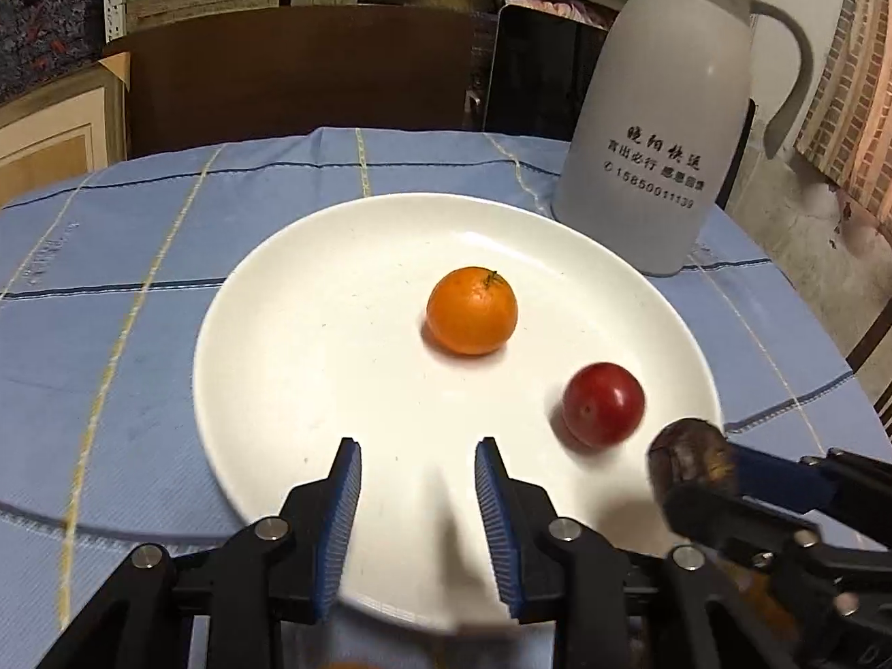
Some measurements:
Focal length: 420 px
the smaller orange fruit at pixel (474, 306) aperture needed (m) = 0.045
far object the small red tomato at pixel (602, 398) vs the smaller orange fruit at pixel (474, 306) = smaller orange fruit
Euclidean distance the small red tomato at pixel (602, 398) to the white plate at pixel (311, 349) (m) = 0.139
depth of the white plate (m) = 0.206
